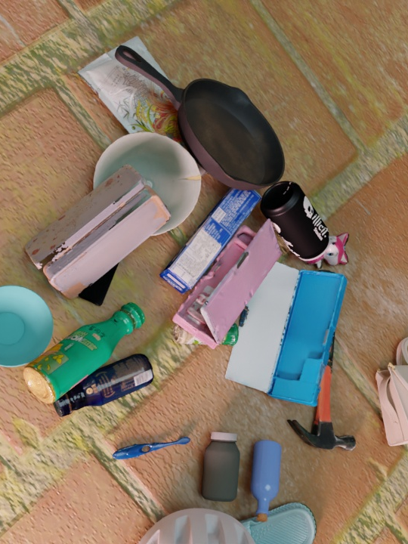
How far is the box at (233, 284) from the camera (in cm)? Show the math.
Opposite edges: (269, 221), (186, 343)
Actual size ~ 25.0 cm
Size in pixels = sqrt((269 - 186)**2 + (343 - 221)**2) = 148 px
Focal length ~ 690 px
Distance = focal length * actual size / size in pixels = 690 * 25.0 / 148 = 116.6 cm
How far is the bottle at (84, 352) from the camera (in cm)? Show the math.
Opposite edges: (30, 392), (141, 309)
Actual size ~ 21.5 cm
Size in pixels = sqrt((141 - 30)**2 + (392 - 309)**2) = 139 px
Distance = focal length * actual size / size in pixels = 690 * 21.5 / 139 = 106.7 cm
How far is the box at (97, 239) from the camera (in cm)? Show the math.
Opposite edges: (45, 275), (153, 190)
Actual size ~ 21.7 cm
Size in pixels = sqrt((153 - 45)**2 + (275 - 190)**2) = 137 px
Distance = focal length * actual size / size in pixels = 690 * 21.7 / 137 = 109.3 cm
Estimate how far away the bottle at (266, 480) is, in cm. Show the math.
Opposite edges: (268, 439), (262, 521)
Actual size ~ 13.8 cm
Size in pixels = sqrt((268 - 262)**2 + (521 - 439)**2) = 82 px
Distance = focal length * actual size / size in pixels = 690 * 13.8 / 82 = 116.1 cm
